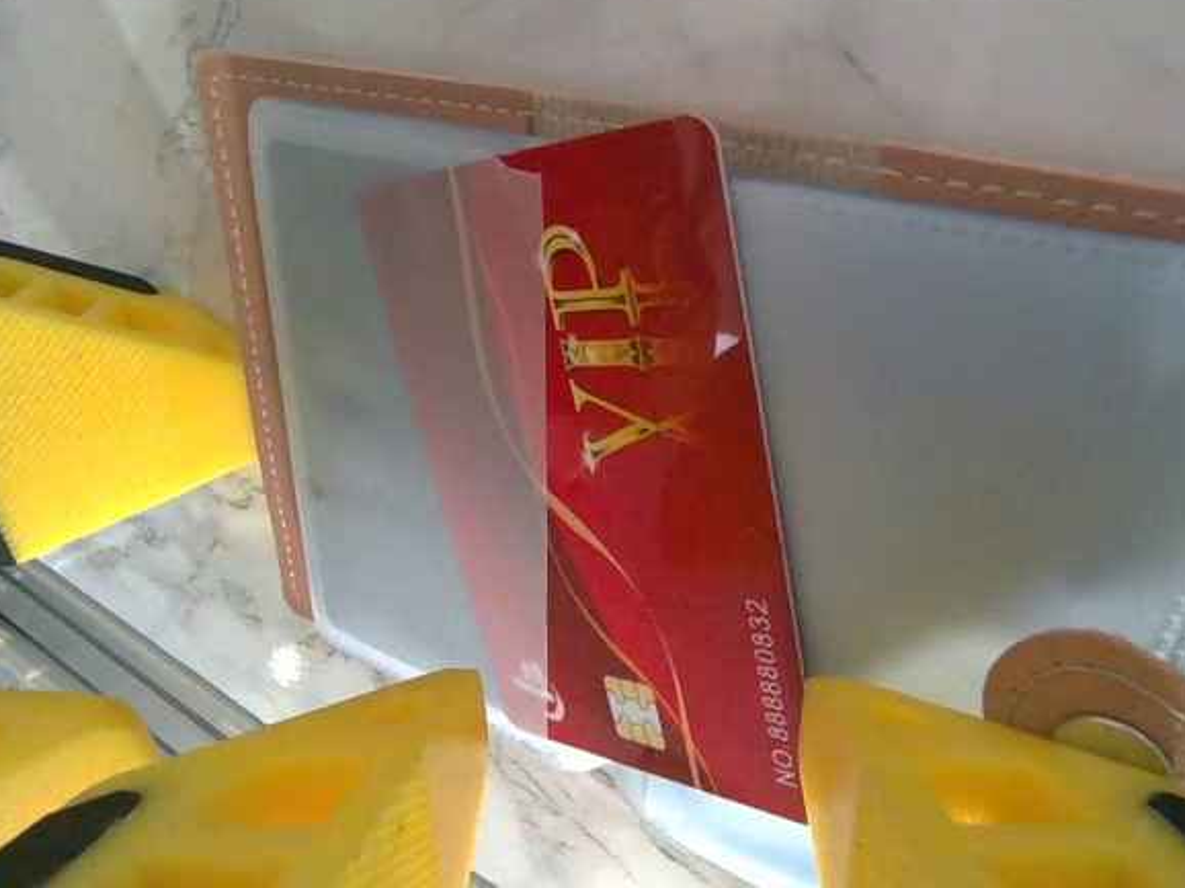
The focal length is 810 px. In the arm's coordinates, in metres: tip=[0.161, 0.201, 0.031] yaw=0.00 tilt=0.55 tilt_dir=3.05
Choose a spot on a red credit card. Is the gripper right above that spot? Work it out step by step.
Red credit card: at (661, 519)
Going straight down, the gripper lands at: (685, 666)
Error right in the image ≈ -0.004 m
Error up in the image ≈ 0.020 m
Image right, in the arm's axes = (cos(yaw), sin(yaw)) = (cos(0.00), sin(0.00)) = (1.000, 0.000)
Image up, in the arm's axes = (-sin(yaw), cos(yaw)) = (0.000, 1.000)
Move = error right × image right + error up × image up = -0.004 × (1.000, 0.000) + 0.020 × (0.000, 1.000) = (-0.004, 0.020) m
Target = tip + move = (0.161, 0.201) + (-0.004, 0.020) = (0.157, 0.221) m
Distance to move = √((-0.004)² + 0.020²) = 0.02040 m
Lined up (within 0.02 m)? 0.02040 ≥ 0.02, so no
